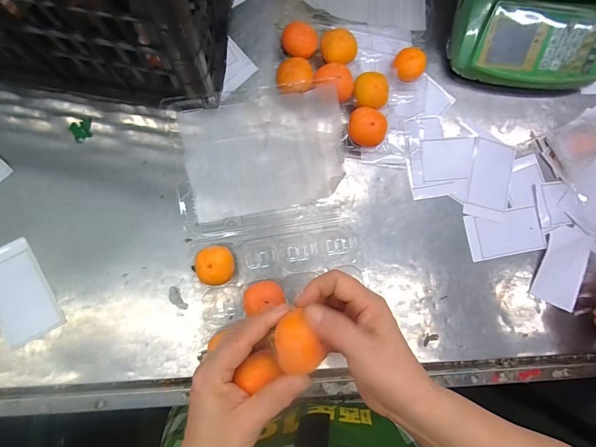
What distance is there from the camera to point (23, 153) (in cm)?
44.4

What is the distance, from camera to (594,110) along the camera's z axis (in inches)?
20.80

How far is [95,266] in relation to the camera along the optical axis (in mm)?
437

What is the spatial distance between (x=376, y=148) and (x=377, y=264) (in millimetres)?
164

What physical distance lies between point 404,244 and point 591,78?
37.0 centimetres

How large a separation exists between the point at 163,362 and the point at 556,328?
56.7 cm

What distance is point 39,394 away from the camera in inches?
15.89

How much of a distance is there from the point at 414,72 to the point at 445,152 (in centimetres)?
12.4

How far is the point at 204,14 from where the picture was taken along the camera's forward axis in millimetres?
390

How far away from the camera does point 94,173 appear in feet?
1.467

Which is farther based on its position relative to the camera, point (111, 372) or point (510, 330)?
point (510, 330)

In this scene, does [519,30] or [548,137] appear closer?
[519,30]

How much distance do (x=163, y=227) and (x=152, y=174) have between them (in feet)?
0.245

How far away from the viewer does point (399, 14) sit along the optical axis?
48.7cm

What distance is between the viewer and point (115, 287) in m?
0.434

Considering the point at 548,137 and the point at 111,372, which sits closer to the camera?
the point at 111,372

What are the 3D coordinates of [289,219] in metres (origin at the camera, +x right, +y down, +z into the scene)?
(-0.011, -0.006, 0.465)

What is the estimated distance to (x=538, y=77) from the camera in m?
0.489

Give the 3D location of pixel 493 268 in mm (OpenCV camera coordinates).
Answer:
(290, 66, 496)

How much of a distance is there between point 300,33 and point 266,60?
64mm

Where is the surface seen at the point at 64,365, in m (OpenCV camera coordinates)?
(-0.293, 0.178, 0.419)
